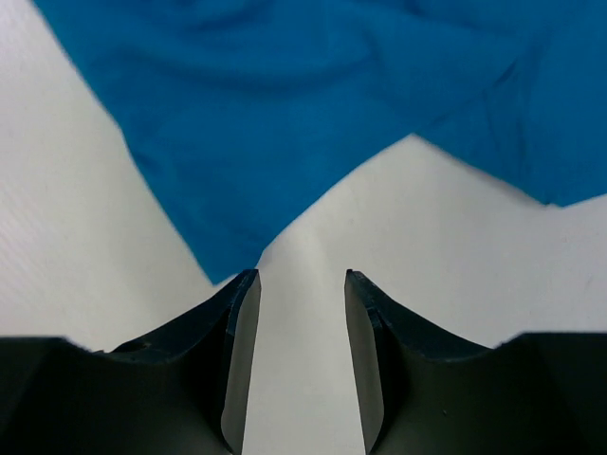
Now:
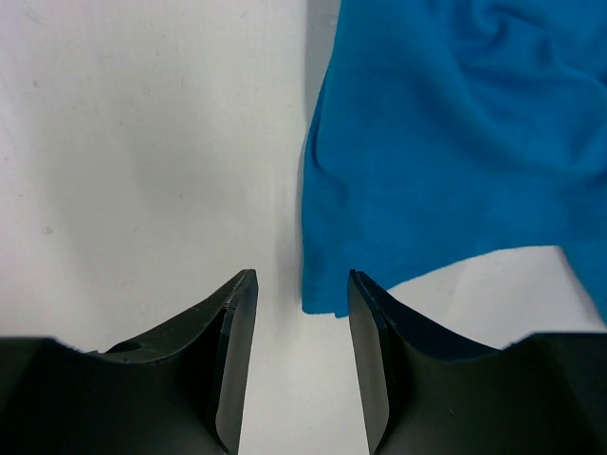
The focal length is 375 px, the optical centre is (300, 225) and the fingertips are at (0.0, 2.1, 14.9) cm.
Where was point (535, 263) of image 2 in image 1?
[411, 161]
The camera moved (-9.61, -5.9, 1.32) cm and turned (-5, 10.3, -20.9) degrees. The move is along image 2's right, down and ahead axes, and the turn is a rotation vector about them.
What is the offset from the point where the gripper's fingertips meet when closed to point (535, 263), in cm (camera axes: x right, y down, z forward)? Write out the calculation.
In image 1: (411, 161)
Lens distortion: small
Corrected for the turn = (411, 161) rotated by (5, -10.3, 20.9) degrees = (364, 162)
Parallax in x = 364 - 535 = -171 px
Pixels from centre = 364 - 300 = 64 px
Depth = (focal length * move right - pixels from centre * move ahead) / parallax = (375 * (-9.61) - 64 * 1.32) / (-171) = (-3603.75 - 84.48) / (-171) = -3688.23 / (-171) = 21.6 cm
Right of the camera ~ 13.8 cm
Down from the camera ~ 2.2 cm
From the fingertips = (right, down, depth) - fingertips = (13.8, 2.2, 21.6) - (0.0, 2.1, 14.9) = (13.8, 0.1, 6.7) cm
Is that point where the fingertips would close? no
